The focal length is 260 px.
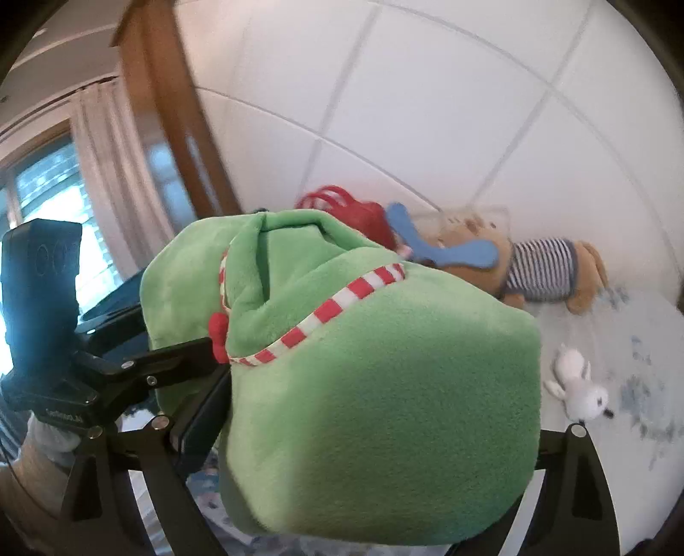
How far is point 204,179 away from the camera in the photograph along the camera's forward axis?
791 millimetres

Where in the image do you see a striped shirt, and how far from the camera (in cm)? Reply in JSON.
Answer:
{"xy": [535, 274], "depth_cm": 40.0}

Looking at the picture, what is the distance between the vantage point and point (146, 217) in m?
1.375

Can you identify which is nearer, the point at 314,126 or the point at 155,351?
the point at 155,351

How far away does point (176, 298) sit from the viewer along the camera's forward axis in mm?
131

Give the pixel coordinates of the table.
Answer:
[641, 342]

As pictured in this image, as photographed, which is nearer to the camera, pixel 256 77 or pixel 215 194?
pixel 256 77

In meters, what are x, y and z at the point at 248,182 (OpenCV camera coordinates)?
(-0.318, -0.392, 0.849)

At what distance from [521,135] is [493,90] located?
0.112 m

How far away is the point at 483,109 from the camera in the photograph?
39.0cm

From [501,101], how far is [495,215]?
0.267 metres

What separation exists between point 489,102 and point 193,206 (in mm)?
1005

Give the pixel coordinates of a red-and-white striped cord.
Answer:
[334,308]

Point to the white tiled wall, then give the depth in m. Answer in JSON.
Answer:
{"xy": [428, 107], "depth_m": 0.453}

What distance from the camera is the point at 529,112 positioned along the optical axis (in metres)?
0.334

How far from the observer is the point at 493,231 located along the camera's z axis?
1.576 ft

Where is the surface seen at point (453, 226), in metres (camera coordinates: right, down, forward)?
(0.253, -0.142, 0.525)

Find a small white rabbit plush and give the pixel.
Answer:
(577, 385)

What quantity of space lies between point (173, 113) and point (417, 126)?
859mm

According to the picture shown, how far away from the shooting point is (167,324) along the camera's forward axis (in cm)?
13.0

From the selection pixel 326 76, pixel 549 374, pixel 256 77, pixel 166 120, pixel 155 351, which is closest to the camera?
pixel 155 351

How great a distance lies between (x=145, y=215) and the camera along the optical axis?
4.489 feet
